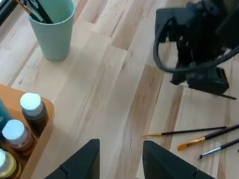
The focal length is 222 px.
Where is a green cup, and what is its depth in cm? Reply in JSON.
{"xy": [53, 25], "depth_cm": 35.1}
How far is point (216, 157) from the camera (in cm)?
38.9
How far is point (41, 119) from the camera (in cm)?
31.1
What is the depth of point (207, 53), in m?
0.33
